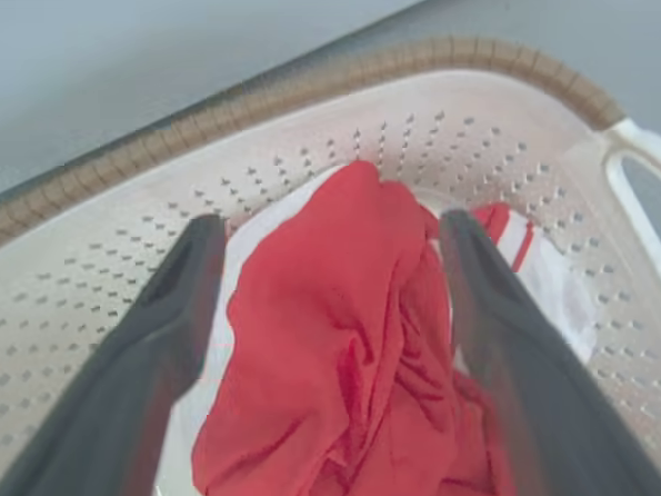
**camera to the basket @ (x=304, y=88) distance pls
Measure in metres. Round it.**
0.20 m.

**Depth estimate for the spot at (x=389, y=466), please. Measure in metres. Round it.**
0.24 m.

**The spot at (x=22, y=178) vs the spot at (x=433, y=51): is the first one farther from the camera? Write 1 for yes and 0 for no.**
1

